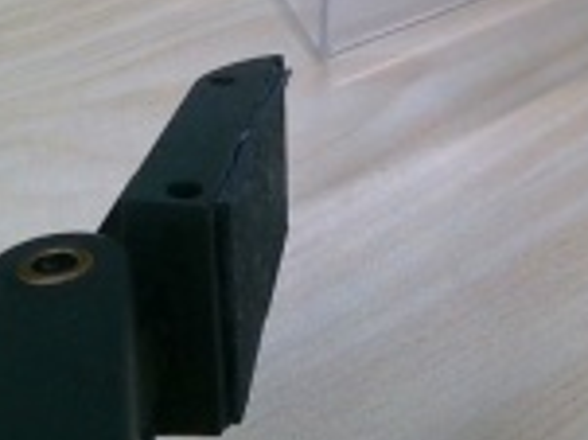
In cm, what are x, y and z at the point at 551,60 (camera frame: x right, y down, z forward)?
(6.1, -3.8, 19.1)

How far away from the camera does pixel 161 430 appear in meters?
0.09

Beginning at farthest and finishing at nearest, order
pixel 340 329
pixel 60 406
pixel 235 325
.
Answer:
pixel 340 329, pixel 235 325, pixel 60 406

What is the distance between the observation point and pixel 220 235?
0.269 ft

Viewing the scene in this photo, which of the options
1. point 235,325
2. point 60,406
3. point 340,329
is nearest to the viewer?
point 60,406

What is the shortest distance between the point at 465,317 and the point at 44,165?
3.53 inches

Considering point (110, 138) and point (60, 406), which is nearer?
point (60, 406)

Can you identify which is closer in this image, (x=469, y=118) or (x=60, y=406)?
(x=60, y=406)

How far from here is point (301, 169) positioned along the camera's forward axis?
7.00 inches

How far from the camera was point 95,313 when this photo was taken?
7.2 centimetres

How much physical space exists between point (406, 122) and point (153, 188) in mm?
109

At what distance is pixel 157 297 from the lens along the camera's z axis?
84mm

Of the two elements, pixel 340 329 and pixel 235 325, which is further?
pixel 340 329

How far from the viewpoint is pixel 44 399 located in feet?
0.21

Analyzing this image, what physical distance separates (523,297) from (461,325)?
0.01m

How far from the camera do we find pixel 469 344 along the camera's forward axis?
0.16 meters

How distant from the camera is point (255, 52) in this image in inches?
7.59

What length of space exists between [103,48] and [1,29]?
0.92 inches

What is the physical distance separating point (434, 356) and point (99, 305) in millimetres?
96

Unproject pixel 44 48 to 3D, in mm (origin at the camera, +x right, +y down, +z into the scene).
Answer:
(-55, -39, 194)

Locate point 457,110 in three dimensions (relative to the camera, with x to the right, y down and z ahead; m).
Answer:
(0.037, -0.024, 0.185)

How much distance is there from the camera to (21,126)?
18.4cm

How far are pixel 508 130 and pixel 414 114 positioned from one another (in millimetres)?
21
